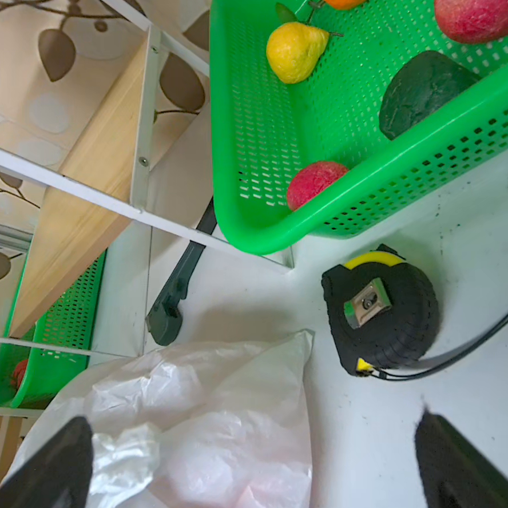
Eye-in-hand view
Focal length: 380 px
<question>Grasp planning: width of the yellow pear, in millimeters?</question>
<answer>53 millimetres.</answer>
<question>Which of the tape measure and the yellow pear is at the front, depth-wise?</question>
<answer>The tape measure.</answer>
